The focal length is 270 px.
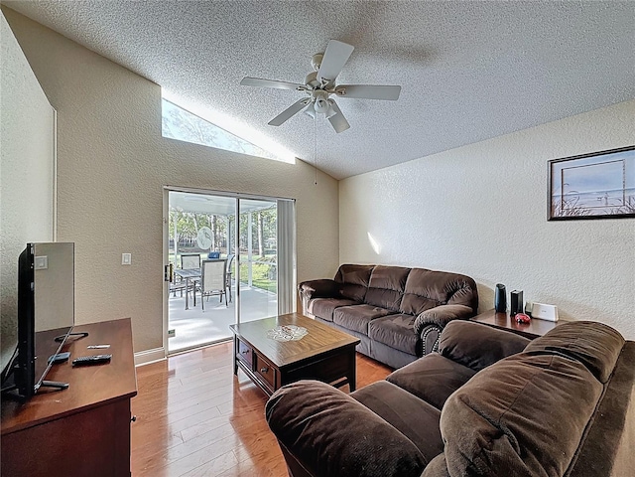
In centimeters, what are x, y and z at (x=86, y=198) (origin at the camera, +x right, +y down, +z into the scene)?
(-237, -41, 282)

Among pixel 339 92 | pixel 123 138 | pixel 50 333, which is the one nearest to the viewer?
pixel 50 333

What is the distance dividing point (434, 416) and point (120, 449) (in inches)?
59.5

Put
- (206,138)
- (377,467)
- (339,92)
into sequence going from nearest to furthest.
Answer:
1. (377,467)
2. (339,92)
3. (206,138)

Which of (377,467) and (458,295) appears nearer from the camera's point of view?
(377,467)

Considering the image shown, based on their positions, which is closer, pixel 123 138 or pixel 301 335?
pixel 301 335

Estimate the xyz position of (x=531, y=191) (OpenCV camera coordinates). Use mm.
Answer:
(2161, -476, 2775)

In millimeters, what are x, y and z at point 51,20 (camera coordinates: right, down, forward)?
(-2460, -2011, 2535)

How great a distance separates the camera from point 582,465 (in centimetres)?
64

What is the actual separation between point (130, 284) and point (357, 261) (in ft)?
10.6

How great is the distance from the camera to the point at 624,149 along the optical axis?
7.41 ft

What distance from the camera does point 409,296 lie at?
3498mm

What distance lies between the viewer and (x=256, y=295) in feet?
14.3

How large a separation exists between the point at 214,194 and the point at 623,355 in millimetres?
3844

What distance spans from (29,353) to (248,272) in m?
3.00

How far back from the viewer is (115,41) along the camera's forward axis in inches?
104

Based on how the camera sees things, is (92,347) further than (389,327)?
No

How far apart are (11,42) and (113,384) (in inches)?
81.2

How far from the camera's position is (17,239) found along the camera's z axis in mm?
1691

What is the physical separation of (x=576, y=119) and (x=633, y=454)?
283 centimetres

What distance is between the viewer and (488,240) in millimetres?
3086

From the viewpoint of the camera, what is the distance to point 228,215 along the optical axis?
3957mm

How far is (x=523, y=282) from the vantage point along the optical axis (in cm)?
283
